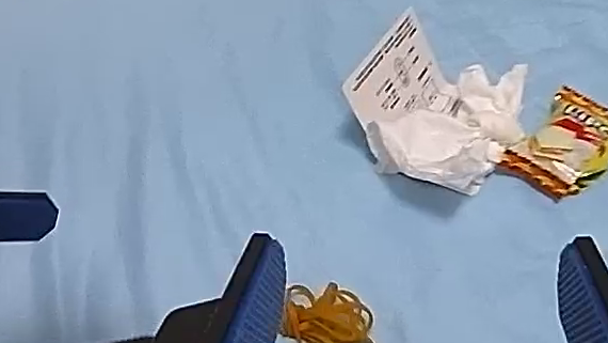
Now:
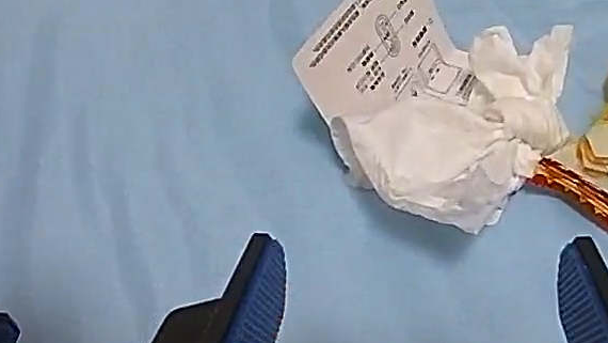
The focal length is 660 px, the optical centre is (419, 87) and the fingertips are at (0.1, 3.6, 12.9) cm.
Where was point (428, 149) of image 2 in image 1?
[430, 143]
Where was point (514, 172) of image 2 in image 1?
[488, 158]
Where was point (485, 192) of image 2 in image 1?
[470, 166]
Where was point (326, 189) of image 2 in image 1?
[359, 176]
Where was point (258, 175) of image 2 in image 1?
[308, 169]
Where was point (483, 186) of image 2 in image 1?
[468, 162]
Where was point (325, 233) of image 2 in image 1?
[356, 205]
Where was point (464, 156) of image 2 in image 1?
[455, 147]
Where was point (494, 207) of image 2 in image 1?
[476, 178]
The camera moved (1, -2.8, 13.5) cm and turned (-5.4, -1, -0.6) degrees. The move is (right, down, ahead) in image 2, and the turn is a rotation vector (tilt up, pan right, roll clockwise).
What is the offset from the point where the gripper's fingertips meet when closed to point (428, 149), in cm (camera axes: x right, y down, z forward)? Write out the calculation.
Same point in image 1: (430, 143)
Lens distortion: small
With the camera's turn undone = (430, 143) rotated by (5.4, 1, 0.6) degrees = (441, 81)
Parallax in y = 81 − 149 = -68 px
Pixels from centre = 81 − 87 = -6 px
Depth = (focal length × move down − pixels from centre × move ahead) / parallax = (660 × (-2.8) − (-6) × 13.5) / (-68) = (-1848 − (-81)) / (-68) = -1767 / (-68) = 26.0 cm
Right of the camera = (x − centre x) × depth / focal length = (428 − 419) × 26.0 / 660 = 0.4 cm
Down from the camera = (y − centre y) × depth / focal length = (149 − 87) × 26.0 / 660 = 2.4 cm
From the fingertips = (right, down, depth) − fingertips = (0.4, 2.4, 26.0) − (0.1, 3.6, 12.9) = (0.3, -1.2, 13.1) cm
Between the fingers? no
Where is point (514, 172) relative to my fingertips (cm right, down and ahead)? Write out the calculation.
Same point in image 1: (488, 158)
Lens distortion: small
With the camera's turn undone = (488, 158) rotated by (5.4, 1, 0.6) degrees = (499, 96)
Parallax in y = 96 − 172 = -76 px
Pixels from centre = 96 − 87 = 9 px
Depth = (focal length × move down − pixels from centre × move ahead) / parallax = (660 × (-2.8) − 9 × 13.5) / (-76) = (-1848 − 121.5) / (-76) = -1969.5 / (-76) = 25.9 cm
Right of the camera = (x − centre x) × depth / focal length = (514 − 419) × 25.9 / 660 = 3.7 cm
Down from the camera = (y − centre y) × depth / focal length = (172 − 87) × 25.9 / 660 = 3.3 cm
From the fingertips = (right, down, depth) − fingertips = (3.7, 3.3, 25.9) − (0.1, 3.6, 12.9) = (3.6, -0.3, 13.0) cm
Between the fingers? no
